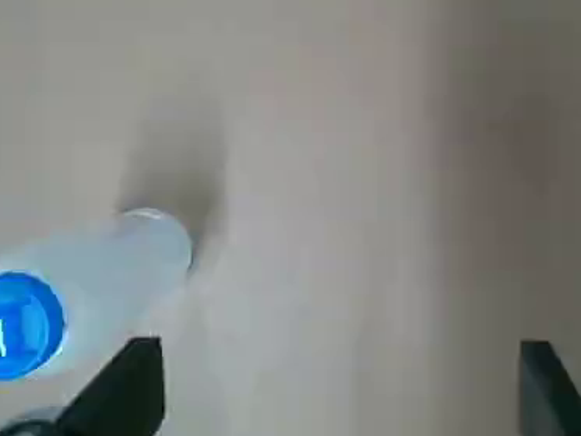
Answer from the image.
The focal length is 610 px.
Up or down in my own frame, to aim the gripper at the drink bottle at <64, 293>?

Down.

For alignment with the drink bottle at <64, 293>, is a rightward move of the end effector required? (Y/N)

N

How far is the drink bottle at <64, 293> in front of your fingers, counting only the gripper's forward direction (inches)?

Roughly 8.3 inches.

